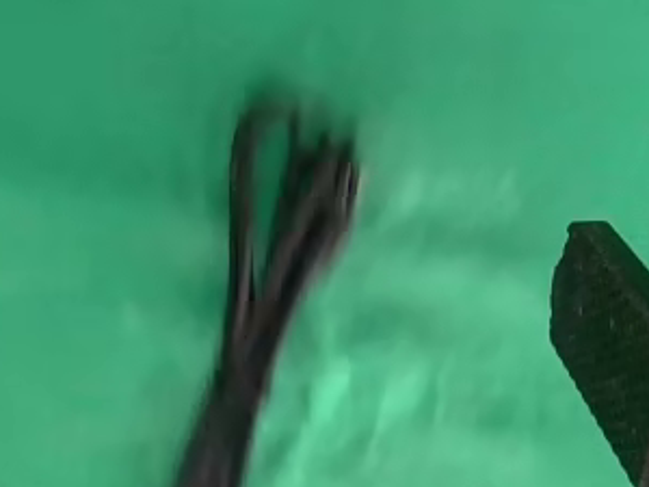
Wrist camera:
farther target (point (572, 37), point (48, 35)): point (572, 37)
distance from point (455, 109) to point (262, 265): 0.071 metres
camera depth of point (63, 453): 0.264 metres
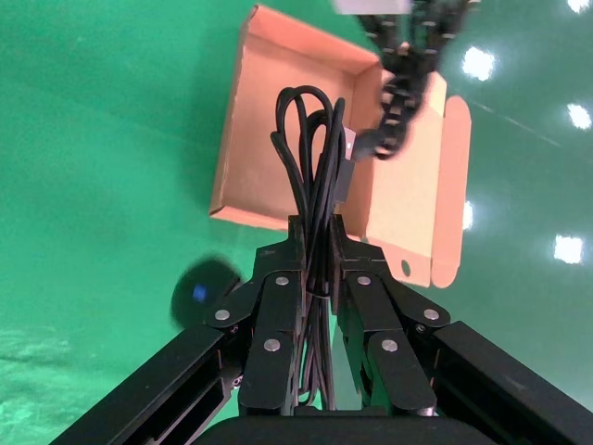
distance from point (12, 253) to point (519, 218): 0.732 metres
camera depth of point (6, 257): 0.368 metres
